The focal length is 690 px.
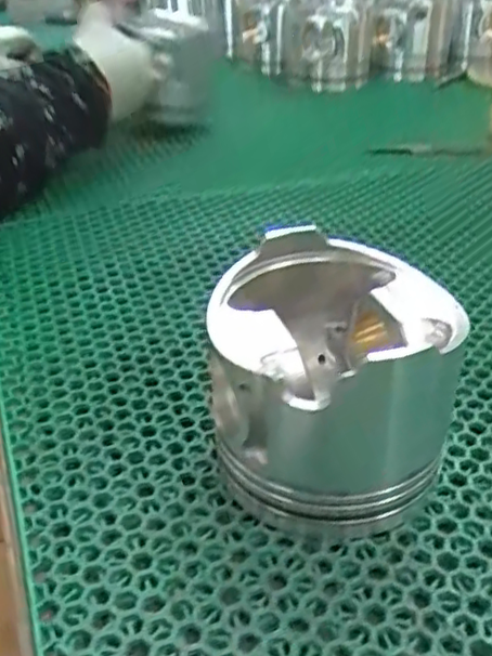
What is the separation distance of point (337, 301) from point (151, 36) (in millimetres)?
455

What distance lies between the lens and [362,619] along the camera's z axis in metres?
0.273

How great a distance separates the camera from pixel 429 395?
27.5 centimetres

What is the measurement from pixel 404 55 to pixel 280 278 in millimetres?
726

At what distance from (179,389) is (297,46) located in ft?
2.138

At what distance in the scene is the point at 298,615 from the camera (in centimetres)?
27.7

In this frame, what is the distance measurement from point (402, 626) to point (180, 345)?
0.224 m

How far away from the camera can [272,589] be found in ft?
0.944

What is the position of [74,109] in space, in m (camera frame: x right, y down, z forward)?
(-0.146, -0.185, 0.612)

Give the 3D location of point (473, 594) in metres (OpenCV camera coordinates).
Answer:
(0.095, 0.112, 0.280)

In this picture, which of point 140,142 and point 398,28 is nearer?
point 140,142

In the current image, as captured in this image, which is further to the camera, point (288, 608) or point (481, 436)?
point (481, 436)

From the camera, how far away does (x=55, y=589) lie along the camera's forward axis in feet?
0.945

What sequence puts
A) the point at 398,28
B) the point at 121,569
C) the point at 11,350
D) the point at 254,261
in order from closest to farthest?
1. the point at 121,569
2. the point at 254,261
3. the point at 11,350
4. the point at 398,28

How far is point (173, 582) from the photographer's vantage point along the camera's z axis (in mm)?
292

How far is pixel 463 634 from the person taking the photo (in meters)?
0.265

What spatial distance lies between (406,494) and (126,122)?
0.468 meters

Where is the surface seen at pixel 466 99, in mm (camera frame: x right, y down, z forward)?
(264, -272, 841)

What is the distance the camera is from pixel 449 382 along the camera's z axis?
0.897 feet

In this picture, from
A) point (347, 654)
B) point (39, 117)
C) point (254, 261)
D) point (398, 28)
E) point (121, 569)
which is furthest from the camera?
point (398, 28)

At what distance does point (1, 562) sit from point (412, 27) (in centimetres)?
82.8

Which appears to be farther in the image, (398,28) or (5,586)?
(398,28)

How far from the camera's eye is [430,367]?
0.266 metres
